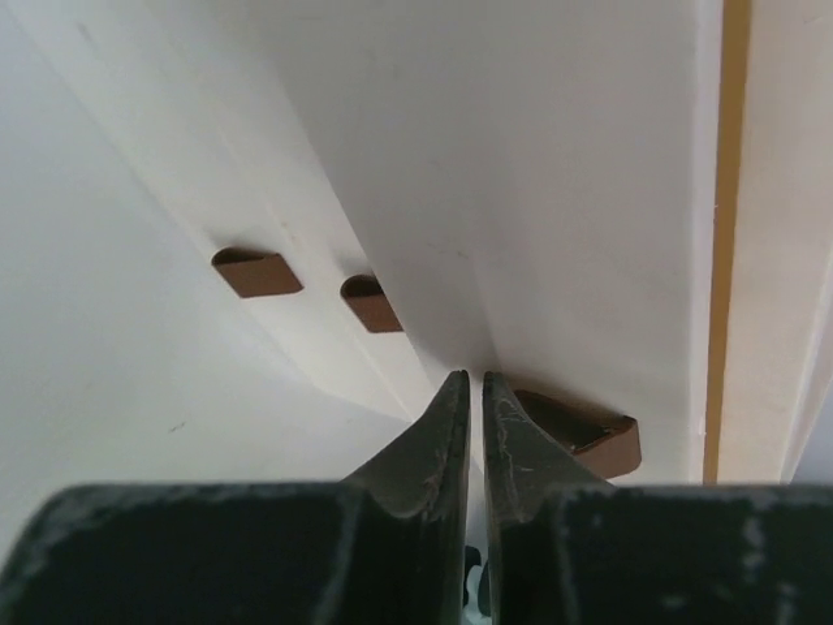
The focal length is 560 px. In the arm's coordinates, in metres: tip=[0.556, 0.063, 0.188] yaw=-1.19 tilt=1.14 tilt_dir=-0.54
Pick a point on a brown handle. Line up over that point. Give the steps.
Brown handle: at (585, 436)
Spot straight below the gripper: (120, 298)
Error right in the picture ≈ 0.005 m
Error up in the picture ≈ -0.012 m
Picture right, in the arm's axes = (cos(yaw), sin(yaw)) = (cos(-1.19), sin(-1.19)) = (0.372, -0.928)
Picture up, in the arm's axes = (-sin(yaw), cos(yaw)) = (0.928, 0.372)
Move = error right × picture right + error up × picture up = 0.005 × (0.372, -0.928) + (-0.012) × (0.928, 0.372) = (-0.009, -0.009) m
Target = tip + move = (0.556, 0.063) + (-0.009, -0.009) = (0.547, 0.054) m
Distance to move = √((-0.009)² + (-0.009)²) = 0.013 m
Already lined up (within 0.02 m)? 0.013 < 0.02, so yes
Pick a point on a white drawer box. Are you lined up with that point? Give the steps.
White drawer box: at (552, 195)
Spot straight below the gripper: (120, 298)
Error right in the picture ≈ -0.019 m, ignoring height (the point only appears right of the landing spot because of the viewpoint)
Error up in the picture ≈ 0.051 m
Picture right, in the arm's axes = (cos(yaw), sin(yaw)) = (cos(-1.19), sin(-1.19)) = (0.372, -0.928)
Picture up, in the arm's axes = (-sin(yaw), cos(yaw)) = (0.928, 0.372)
Move = error right × picture right + error up × picture up = -0.019 × (0.372, -0.928) + 0.051 × (0.928, 0.372) = (0.040, 0.037) m
Target = tip + move = (0.556, 0.063) + (0.040, 0.037) = (0.596, 0.100) m
Distance to move = √(0.040² + 0.037²) = 0.054 m
Lined up (within 0.02 m)? 0.054 ≥ 0.02, so no
